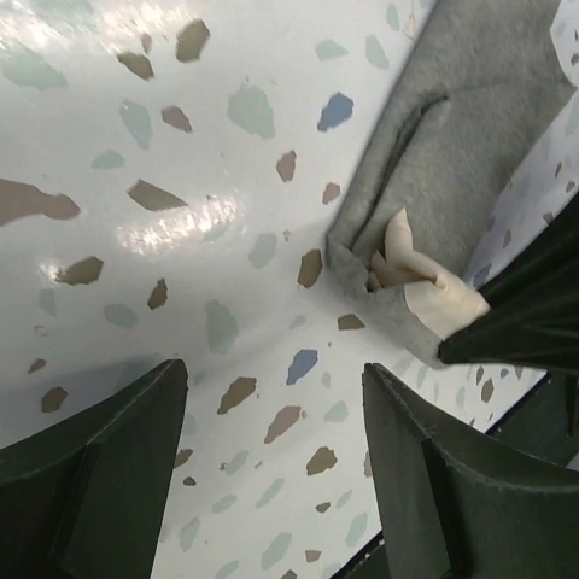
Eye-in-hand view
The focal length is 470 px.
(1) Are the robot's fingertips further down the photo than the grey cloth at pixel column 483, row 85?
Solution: Yep.
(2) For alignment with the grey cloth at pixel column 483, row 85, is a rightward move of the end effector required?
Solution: Yep.
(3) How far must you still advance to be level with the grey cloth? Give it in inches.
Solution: 5.8 inches from the fingertips.
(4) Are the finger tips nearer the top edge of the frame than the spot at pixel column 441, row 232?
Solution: Nope.
